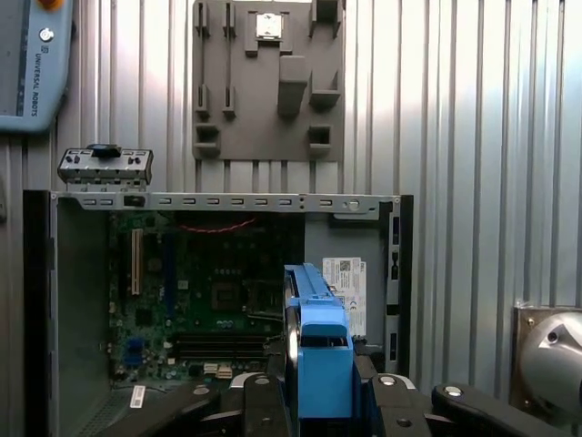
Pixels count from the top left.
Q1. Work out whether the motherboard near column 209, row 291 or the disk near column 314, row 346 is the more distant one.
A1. the motherboard

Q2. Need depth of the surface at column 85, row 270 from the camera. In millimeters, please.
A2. approx. 402mm

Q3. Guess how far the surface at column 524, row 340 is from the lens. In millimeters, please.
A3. approx. 510mm

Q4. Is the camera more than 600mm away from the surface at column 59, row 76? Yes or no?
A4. no

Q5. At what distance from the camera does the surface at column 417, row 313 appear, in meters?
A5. approx. 0.512m

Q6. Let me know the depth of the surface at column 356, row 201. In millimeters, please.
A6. approx. 336mm

